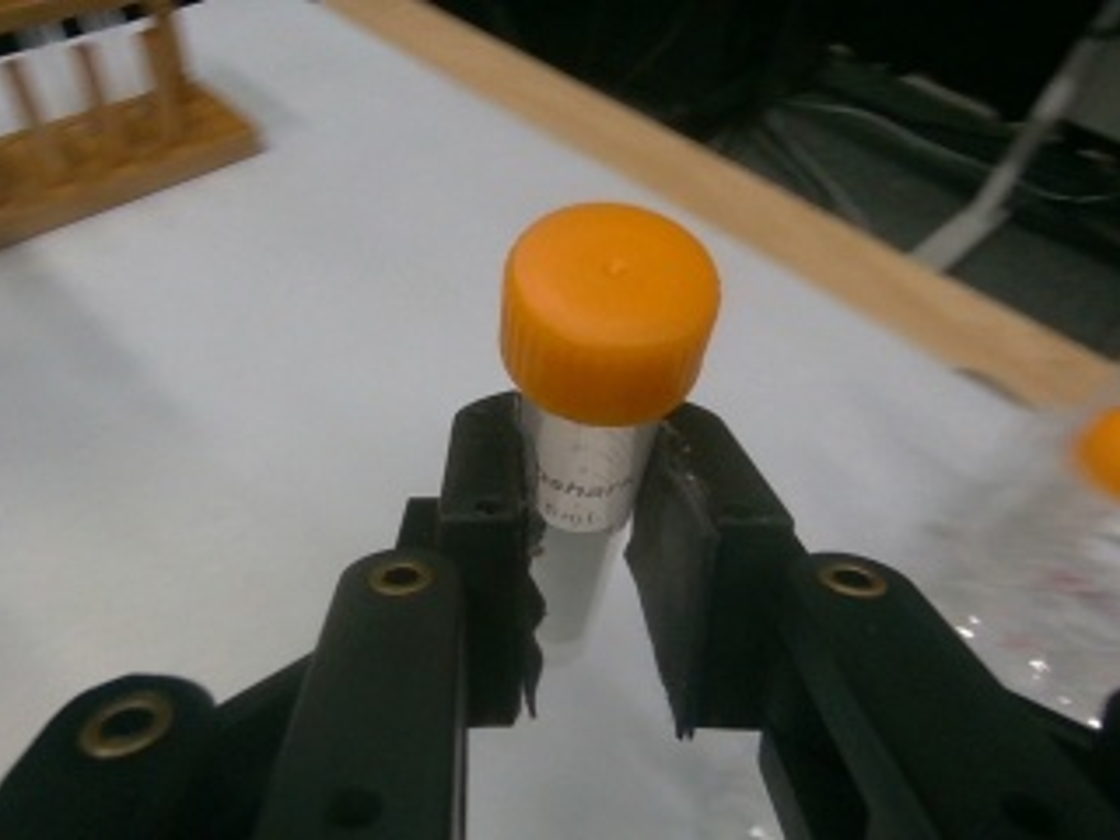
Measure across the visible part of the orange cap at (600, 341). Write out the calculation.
Actual span ≈ 2.1 cm
Edges: (584, 422), (628, 206)
Span in the image = sqrt((628 - 584)^2 + (422 - 206)^2) = 220 px
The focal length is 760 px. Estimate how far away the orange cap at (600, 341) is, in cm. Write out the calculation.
Depth = focal length * actual span / span in the image = 760 * 2.1 / 220 = 7.3 cm
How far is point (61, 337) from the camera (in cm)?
32.0
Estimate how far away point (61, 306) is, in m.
0.332
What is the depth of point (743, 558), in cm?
7.4
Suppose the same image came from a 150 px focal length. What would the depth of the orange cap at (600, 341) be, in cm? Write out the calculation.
Depth = focal length * actual span / span in the image = 150 * 2.1 / 220 = 1.4 cm
